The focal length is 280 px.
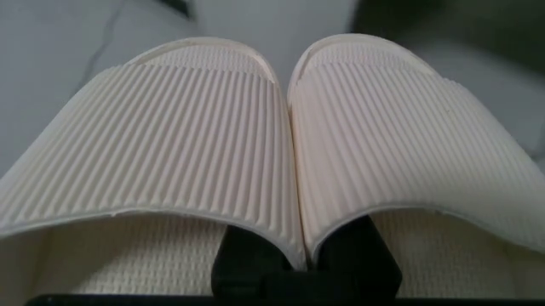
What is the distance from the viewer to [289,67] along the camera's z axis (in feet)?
1.534

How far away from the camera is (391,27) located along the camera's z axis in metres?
0.478
